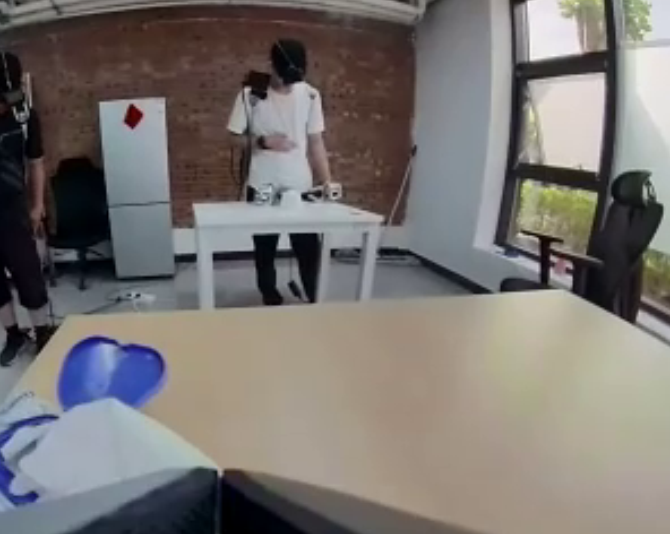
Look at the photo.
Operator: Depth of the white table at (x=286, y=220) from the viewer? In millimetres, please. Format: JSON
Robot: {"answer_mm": 1427}
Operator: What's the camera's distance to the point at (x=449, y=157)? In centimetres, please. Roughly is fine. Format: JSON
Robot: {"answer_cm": 335}
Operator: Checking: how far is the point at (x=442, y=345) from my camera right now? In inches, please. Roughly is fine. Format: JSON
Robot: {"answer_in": 18}
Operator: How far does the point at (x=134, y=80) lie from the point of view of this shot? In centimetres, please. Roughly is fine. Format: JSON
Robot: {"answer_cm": 261}
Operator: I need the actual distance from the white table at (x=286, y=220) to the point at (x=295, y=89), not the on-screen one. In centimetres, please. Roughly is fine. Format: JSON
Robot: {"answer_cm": 86}
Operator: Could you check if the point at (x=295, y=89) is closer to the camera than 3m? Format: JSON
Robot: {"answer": true}
